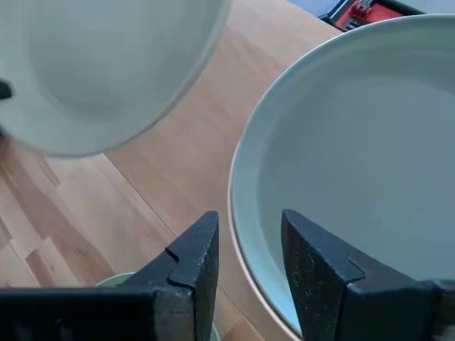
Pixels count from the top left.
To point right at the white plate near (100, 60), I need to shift 3.5 inches to the left and 2.1 inches up.
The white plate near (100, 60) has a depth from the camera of 7.7 inches.
